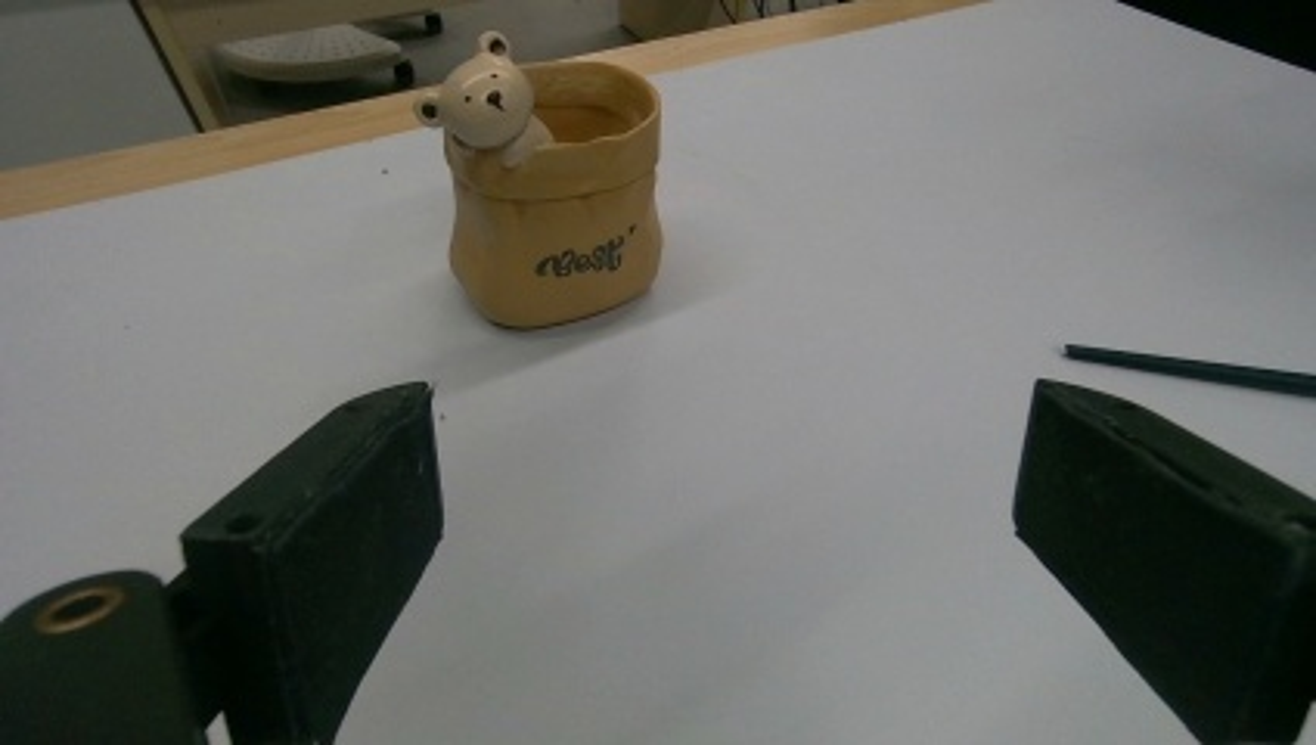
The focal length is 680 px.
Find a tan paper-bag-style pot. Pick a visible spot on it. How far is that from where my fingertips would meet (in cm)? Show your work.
Where the fingertips would meet: pixel (716, 416), depth ≈ 11.4 cm
Tan paper-bag-style pot: pixel (554, 225), depth ≈ 23.2 cm
Ahead = object depth − fingertip depth = 23.2 − 11.4 = 11.8 cm
Right of the fingertips ≈ -4.6 cm
Down from the fingertips ≈ -5.8 cm
Total distance = √(ahead² + right² + down²) = √(11.8² + (-4.6)² + (-5.8)²) = 13.9 cm
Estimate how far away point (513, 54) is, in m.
1.90
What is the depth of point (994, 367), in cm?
26.1
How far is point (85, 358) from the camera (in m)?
0.25
